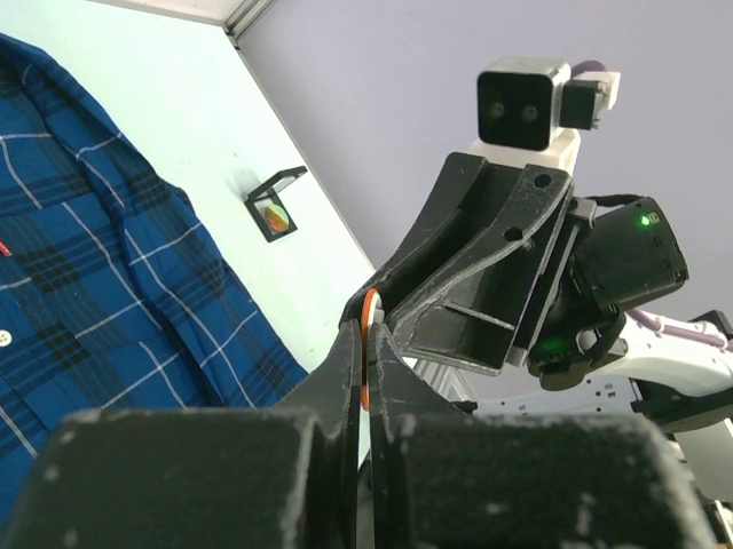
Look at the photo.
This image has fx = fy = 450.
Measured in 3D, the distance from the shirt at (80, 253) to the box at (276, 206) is 31.2cm.
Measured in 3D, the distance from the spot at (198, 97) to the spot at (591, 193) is 64.6cm.
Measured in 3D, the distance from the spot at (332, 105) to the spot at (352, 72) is 7.0cm.
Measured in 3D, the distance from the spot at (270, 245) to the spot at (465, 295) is 48.1cm.
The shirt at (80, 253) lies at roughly 39.9cm from the camera.
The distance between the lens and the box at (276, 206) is 67.3cm.
